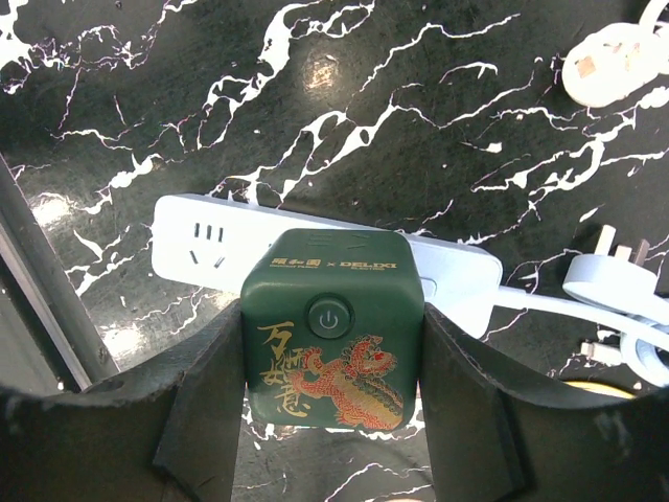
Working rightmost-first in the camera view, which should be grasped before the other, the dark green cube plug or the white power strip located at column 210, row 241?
the dark green cube plug
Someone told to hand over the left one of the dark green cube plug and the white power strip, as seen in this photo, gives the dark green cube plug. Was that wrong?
yes
